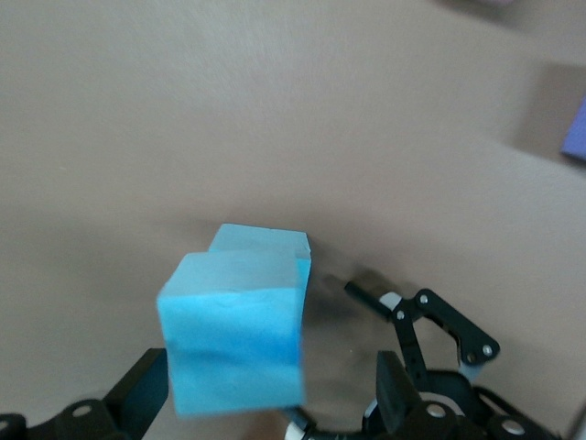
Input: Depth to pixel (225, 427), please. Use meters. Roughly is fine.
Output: Roughly 0.31 meters.
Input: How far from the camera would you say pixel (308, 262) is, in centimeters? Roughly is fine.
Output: Maybe 21 centimeters.
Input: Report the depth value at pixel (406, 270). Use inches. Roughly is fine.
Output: Its depth is about 11 inches.
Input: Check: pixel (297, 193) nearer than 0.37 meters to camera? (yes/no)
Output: yes
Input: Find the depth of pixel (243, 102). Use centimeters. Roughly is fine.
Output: It's roughly 24 centimeters from the lens.
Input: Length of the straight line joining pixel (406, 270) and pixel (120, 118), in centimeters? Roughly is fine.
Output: Looks like 24 centimeters.
